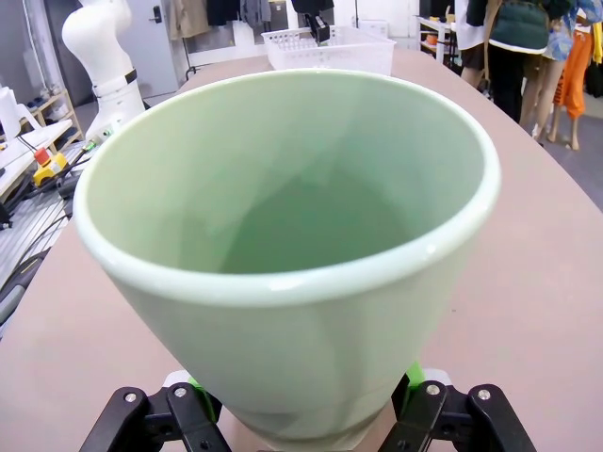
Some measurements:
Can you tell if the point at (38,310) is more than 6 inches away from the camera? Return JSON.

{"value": true}

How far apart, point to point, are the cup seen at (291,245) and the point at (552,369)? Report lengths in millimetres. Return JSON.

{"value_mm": 182}

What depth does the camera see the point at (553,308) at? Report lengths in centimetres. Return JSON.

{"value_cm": 19.6}

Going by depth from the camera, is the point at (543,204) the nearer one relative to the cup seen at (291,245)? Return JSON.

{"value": false}

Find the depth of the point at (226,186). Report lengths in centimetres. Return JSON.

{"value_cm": 11.5}

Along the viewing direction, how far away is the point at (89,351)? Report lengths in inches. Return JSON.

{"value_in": 8.0}

